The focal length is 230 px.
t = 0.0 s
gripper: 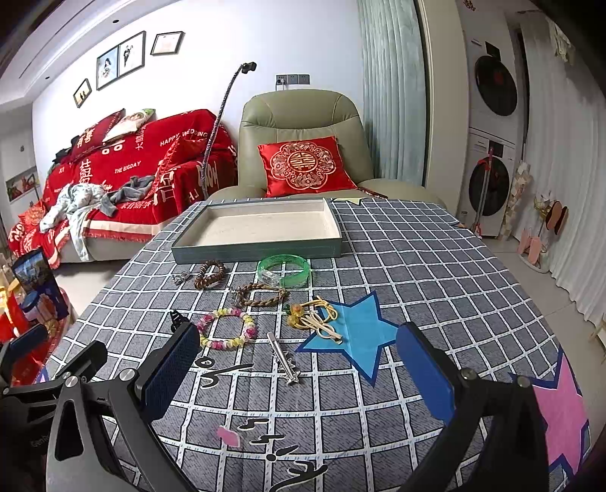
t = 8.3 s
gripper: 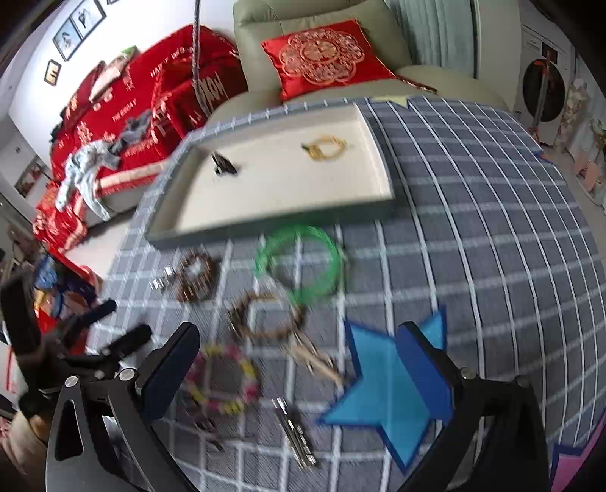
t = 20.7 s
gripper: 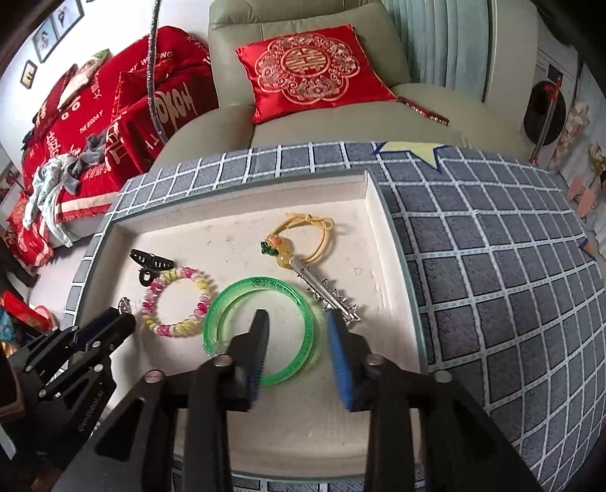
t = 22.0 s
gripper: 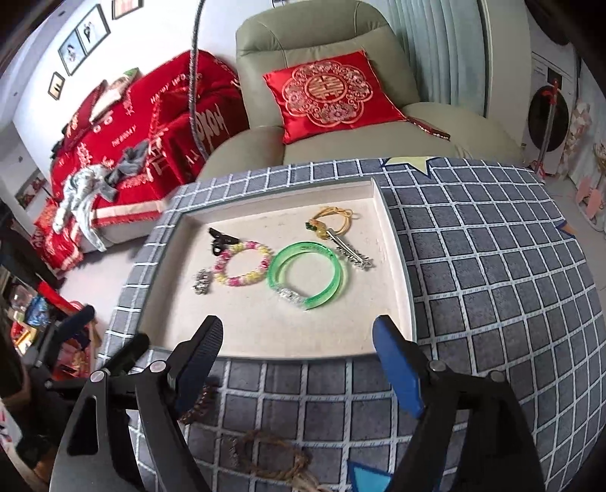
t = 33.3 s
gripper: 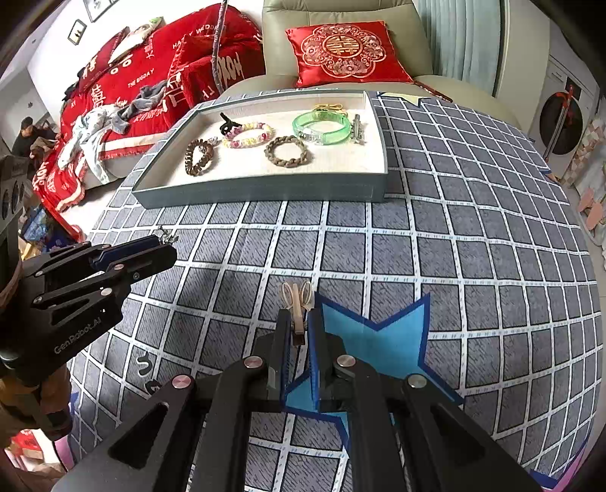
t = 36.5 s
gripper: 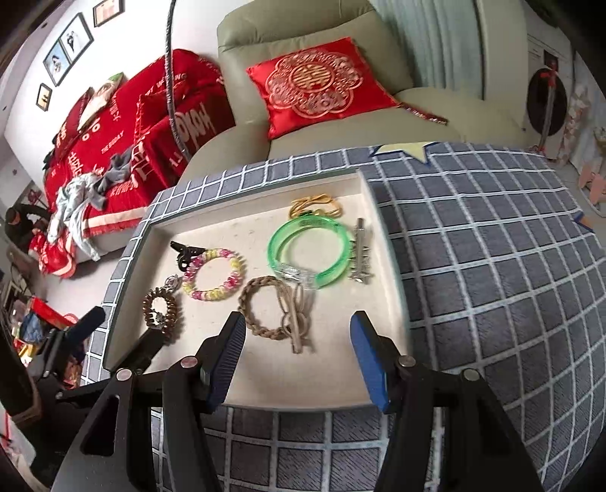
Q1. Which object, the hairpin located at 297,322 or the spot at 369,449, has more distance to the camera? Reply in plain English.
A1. It would be the hairpin located at 297,322.

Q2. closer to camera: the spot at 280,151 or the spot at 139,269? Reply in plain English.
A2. Closer: the spot at 139,269

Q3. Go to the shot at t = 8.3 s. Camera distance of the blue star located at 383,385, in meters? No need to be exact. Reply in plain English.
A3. Around 0.14 m.

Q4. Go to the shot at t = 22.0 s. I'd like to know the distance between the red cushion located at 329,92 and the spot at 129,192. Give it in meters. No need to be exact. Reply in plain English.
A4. I'd say 0.98 m.

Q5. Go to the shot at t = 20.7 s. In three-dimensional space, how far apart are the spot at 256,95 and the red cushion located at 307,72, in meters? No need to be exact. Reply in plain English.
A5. I'd say 0.16 m.

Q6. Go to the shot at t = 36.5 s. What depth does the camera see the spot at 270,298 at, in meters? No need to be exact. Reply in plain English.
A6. It's 0.20 m away.

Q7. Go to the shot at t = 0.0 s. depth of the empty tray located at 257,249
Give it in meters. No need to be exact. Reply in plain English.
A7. 0.36 m or so.

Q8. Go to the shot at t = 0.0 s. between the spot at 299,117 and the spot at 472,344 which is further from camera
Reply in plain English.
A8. The spot at 299,117 lies farther out.

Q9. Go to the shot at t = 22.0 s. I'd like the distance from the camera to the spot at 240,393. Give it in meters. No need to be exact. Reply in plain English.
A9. 0.19 m from the camera.

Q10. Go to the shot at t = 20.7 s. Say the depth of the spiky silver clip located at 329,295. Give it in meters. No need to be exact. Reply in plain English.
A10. Looks like 0.16 m.

